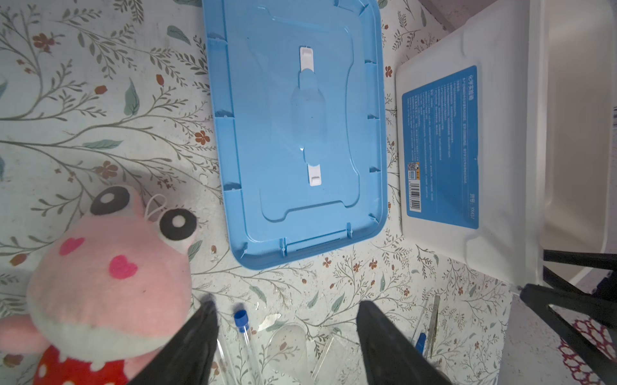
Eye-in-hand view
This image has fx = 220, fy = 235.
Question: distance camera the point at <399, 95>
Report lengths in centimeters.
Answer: Depth: 33.4 centimeters.

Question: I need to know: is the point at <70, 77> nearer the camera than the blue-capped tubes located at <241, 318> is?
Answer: yes

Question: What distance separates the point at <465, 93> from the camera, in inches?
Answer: It's 9.7 inches away.

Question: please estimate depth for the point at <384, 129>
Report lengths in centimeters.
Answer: It's about 32.8 centimeters away.

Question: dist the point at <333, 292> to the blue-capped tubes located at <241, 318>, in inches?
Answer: My estimate is 5.5 inches.

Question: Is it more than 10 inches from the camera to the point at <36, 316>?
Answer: no

